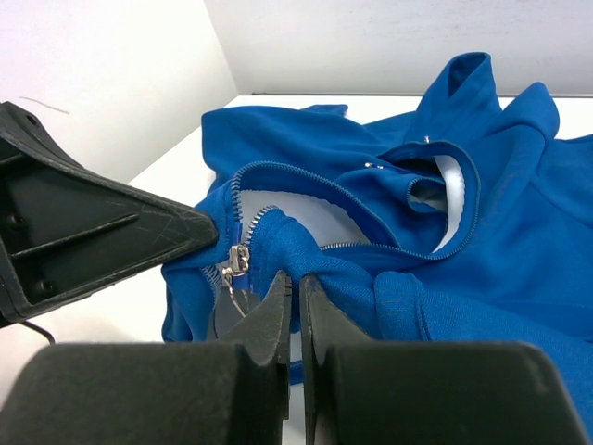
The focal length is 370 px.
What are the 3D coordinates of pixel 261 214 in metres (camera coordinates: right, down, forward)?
(-0.019, -0.005, 0.174)

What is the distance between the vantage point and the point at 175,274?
7.07 inches

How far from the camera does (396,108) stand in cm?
62.2

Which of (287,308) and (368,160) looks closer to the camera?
(287,308)

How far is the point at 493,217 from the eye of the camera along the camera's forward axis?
31.0 centimetres

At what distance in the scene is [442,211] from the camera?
15.07 inches

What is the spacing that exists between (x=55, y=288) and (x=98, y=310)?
1.090 ft

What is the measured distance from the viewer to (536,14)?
0.513m

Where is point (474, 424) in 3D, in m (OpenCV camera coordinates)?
(0.014, 0.016, 0.030)

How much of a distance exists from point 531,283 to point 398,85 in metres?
0.516

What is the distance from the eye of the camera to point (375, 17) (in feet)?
2.089

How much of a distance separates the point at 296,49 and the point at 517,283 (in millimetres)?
663

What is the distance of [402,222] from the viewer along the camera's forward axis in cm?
40.3

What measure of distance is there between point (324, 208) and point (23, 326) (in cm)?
46.8

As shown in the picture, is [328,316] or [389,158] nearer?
[328,316]

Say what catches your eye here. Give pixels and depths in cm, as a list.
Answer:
- small metal slider [236,260]: 16.6 cm

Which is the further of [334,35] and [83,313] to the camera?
[334,35]

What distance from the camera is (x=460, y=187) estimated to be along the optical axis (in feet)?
1.146
